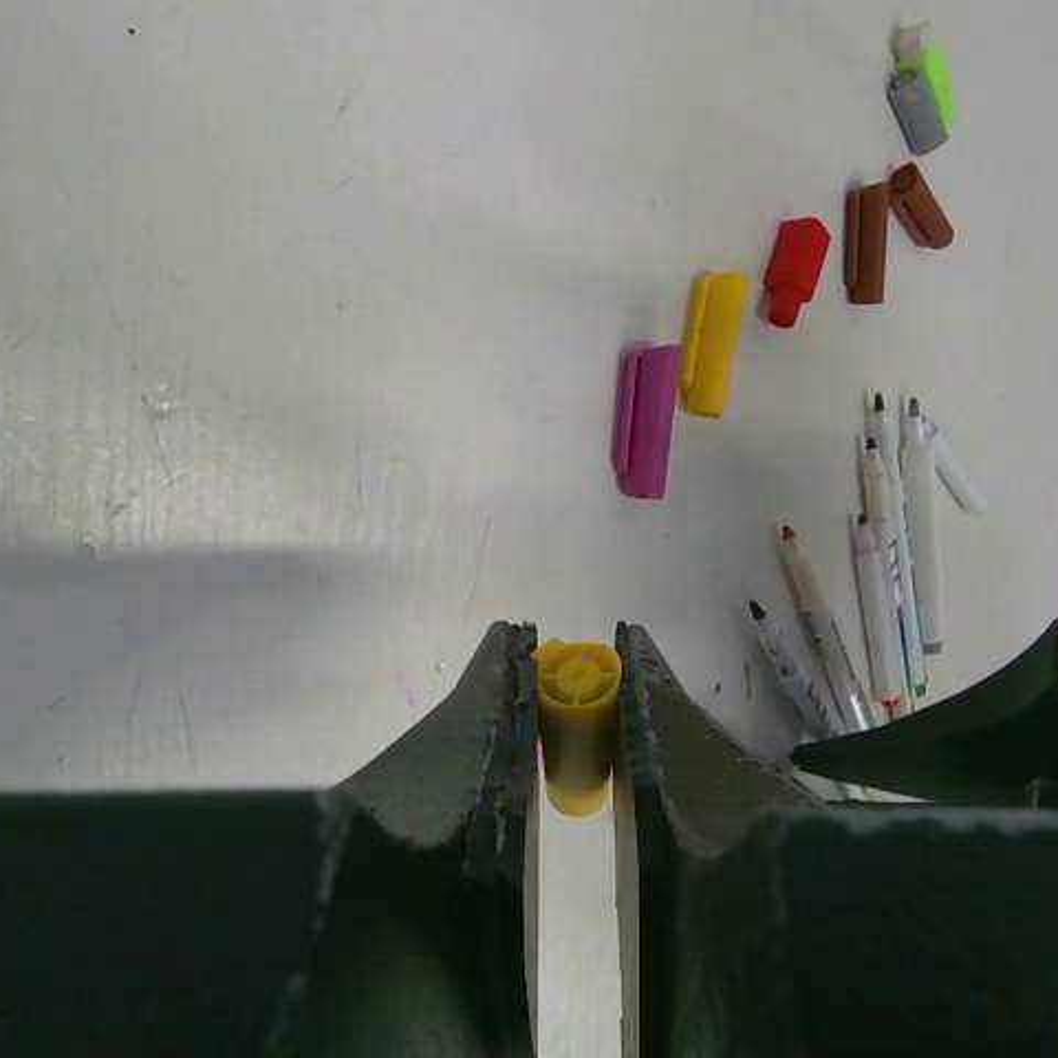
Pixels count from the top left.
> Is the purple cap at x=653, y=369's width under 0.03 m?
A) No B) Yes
B
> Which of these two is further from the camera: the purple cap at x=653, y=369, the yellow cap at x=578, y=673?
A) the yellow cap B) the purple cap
B
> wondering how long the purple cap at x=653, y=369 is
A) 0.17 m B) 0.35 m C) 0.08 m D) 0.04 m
D
